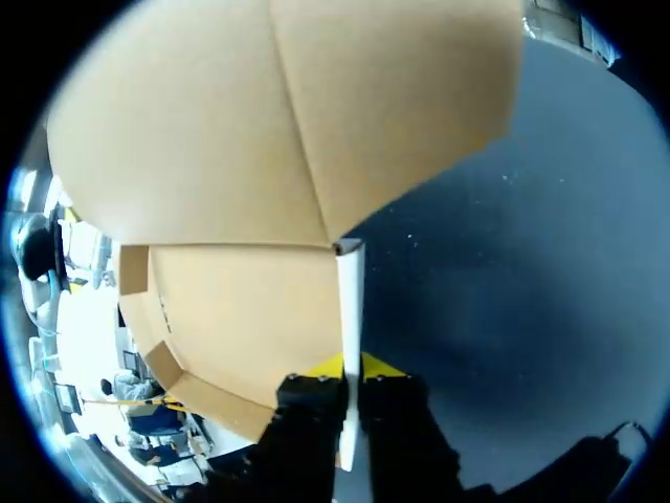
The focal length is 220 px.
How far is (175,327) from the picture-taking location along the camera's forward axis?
0.152 m

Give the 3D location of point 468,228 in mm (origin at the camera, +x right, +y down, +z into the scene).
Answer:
(83, -28, 137)

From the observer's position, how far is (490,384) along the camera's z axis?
0.109 meters

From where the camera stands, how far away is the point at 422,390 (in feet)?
0.226

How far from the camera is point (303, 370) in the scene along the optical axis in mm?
128

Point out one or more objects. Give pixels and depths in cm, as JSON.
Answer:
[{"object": "box floor", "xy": [246, 313], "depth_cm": 12.7}]

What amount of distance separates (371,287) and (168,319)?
7.64 inches

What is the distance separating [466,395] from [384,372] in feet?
0.279

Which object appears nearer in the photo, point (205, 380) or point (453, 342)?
point (453, 342)

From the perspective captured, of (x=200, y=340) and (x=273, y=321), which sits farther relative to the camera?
(x=200, y=340)

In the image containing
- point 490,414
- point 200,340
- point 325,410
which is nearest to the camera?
point 325,410

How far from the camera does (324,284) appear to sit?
11.1 centimetres

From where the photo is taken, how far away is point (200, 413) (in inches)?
4.83

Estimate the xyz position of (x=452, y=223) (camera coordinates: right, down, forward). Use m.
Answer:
(0.074, -0.032, 0.143)

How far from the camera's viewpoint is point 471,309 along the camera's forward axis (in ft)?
0.417

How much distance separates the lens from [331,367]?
8.7 cm

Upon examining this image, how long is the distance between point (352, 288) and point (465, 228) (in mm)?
107

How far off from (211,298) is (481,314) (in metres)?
0.182
